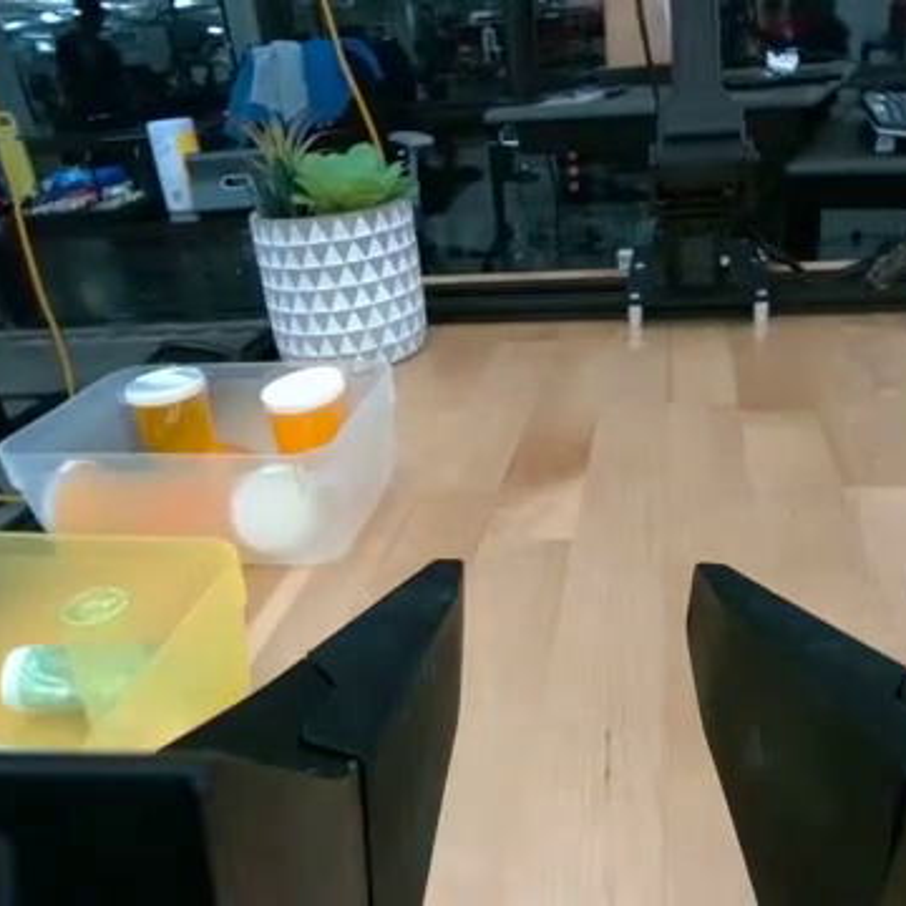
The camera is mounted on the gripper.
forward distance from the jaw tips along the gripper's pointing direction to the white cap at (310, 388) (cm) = 34.2
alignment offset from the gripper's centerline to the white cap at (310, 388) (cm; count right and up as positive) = [-12.0, -6.2]
